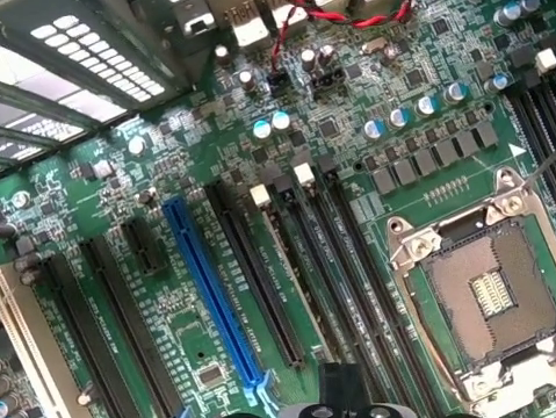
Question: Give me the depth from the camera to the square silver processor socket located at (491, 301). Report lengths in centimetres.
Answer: 20.8 centimetres

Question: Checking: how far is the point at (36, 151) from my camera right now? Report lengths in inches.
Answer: 8.2 inches

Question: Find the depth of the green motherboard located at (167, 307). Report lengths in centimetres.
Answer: 21.5 centimetres

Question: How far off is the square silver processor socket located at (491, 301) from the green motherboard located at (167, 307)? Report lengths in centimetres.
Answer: 15.1 centimetres

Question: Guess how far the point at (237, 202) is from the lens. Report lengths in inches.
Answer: 8.4 inches

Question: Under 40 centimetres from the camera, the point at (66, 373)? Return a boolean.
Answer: true

